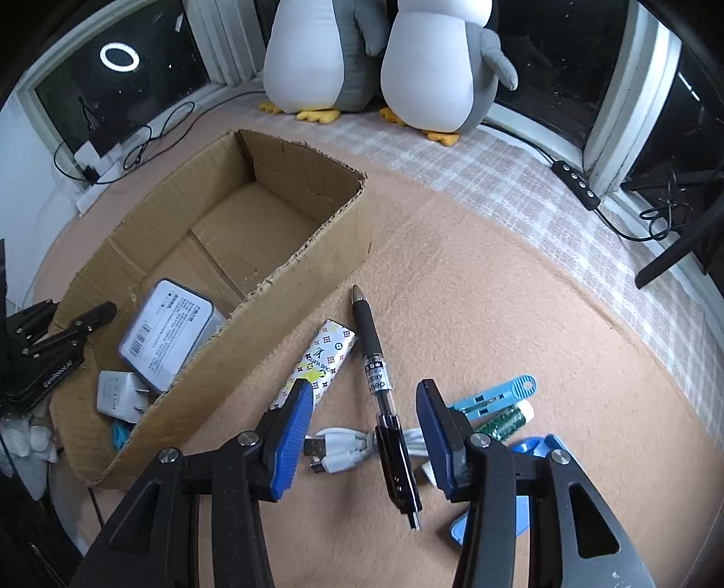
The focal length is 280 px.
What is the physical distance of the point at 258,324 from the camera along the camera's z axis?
0.130 metres

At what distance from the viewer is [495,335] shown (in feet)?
0.546

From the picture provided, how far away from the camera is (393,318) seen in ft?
0.578

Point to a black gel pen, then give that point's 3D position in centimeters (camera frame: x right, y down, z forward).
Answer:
(375, 362), at (0.6, 2.6, 14.9)

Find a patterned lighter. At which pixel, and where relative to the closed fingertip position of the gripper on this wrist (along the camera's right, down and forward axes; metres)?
(319, 362), offset (-0.027, -0.009, 0.028)

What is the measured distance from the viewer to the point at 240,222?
0.702ft

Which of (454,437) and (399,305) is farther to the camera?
(399,305)

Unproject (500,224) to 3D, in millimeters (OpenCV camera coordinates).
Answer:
(112, -74, 201)

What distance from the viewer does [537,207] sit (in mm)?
212

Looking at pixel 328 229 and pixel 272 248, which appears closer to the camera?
pixel 328 229

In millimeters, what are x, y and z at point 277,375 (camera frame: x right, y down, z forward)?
(-54, 38, 166)

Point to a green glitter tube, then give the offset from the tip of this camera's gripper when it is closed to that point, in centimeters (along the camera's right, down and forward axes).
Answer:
(502, 421), offset (7.4, 2.2, 0.2)

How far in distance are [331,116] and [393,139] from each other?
0.309 feet

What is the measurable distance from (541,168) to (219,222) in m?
0.342

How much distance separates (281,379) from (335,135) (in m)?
0.269

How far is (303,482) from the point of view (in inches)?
5.49

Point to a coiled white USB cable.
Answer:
(344, 450)

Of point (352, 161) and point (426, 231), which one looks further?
point (352, 161)

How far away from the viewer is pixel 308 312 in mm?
176

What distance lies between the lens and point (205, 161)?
0.190m

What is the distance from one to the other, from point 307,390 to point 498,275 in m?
0.154
